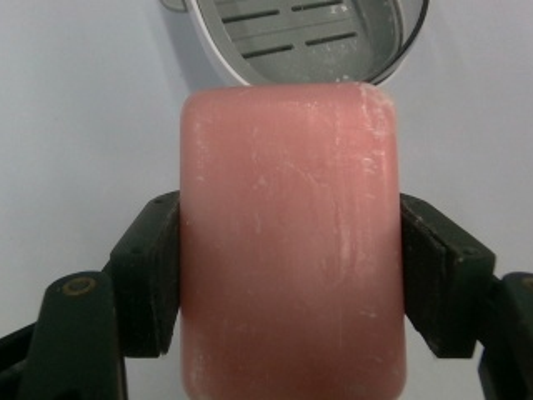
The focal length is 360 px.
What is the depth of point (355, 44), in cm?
17.8
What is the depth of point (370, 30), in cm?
17.8
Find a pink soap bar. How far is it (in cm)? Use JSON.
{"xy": [292, 290], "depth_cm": 8.1}
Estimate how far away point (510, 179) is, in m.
0.176
